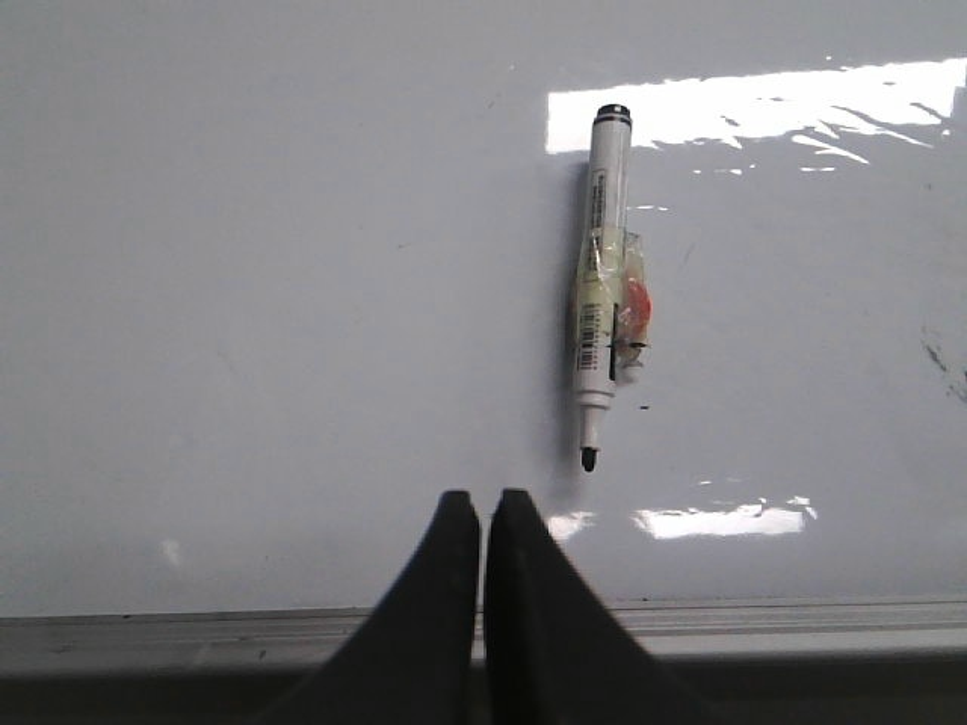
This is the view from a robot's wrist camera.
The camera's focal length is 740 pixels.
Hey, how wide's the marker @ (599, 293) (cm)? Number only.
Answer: 1.6
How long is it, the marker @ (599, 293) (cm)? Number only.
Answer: 13.6
